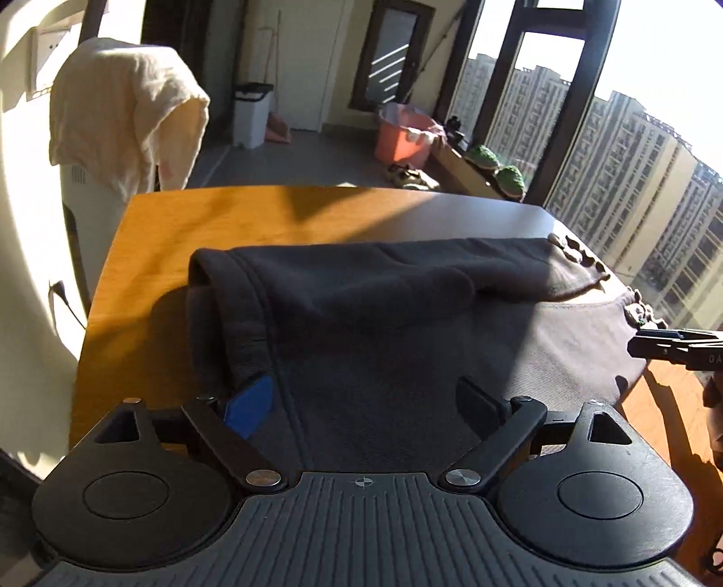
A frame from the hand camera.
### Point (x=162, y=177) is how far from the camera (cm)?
That's 37.2 cm.

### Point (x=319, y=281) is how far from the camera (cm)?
I'd say 21.6 cm.

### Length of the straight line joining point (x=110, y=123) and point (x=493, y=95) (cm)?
The distance is about 201.6 cm.

